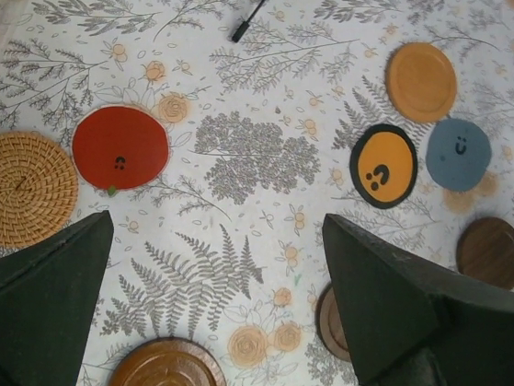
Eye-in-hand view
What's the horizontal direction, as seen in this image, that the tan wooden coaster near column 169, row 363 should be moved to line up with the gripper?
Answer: right
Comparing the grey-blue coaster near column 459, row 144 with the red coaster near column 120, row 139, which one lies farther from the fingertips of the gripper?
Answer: the grey-blue coaster
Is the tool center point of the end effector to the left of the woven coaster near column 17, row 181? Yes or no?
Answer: no
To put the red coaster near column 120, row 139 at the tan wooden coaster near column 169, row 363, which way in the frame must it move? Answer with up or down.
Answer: down
